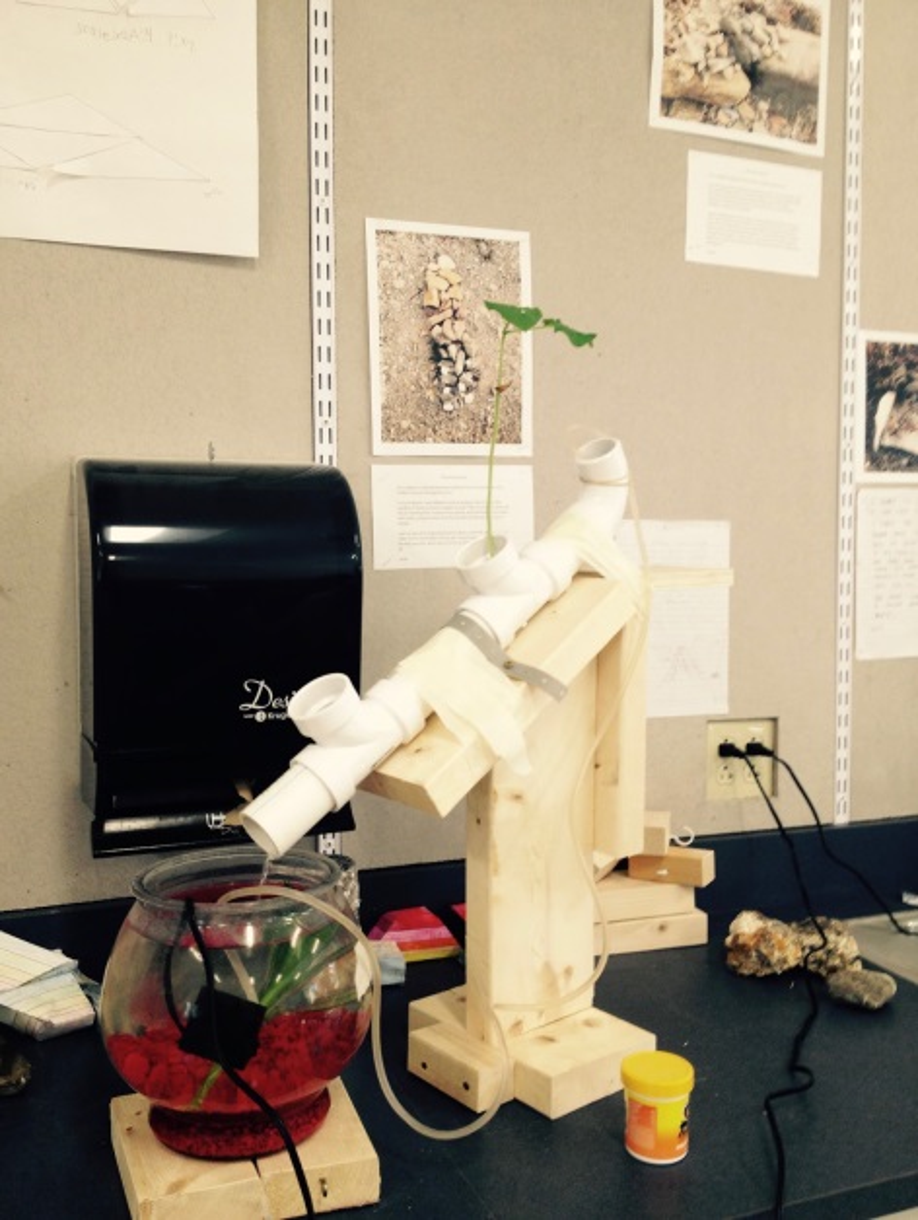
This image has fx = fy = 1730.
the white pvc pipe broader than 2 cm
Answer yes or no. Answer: yes
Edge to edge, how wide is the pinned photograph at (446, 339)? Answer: about 18 cm
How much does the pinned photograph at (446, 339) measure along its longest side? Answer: about 27 cm
